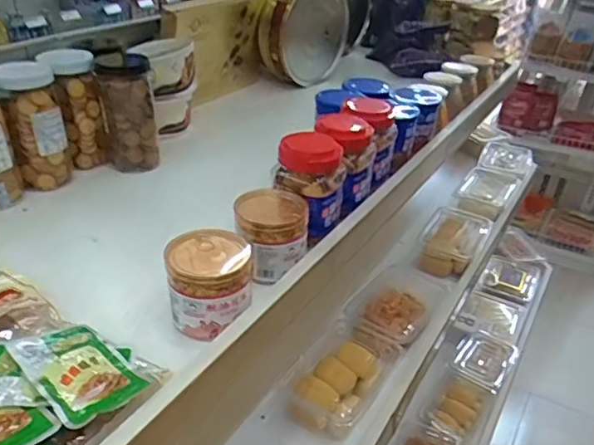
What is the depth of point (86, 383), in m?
0.519
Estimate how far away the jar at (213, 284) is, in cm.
63.3
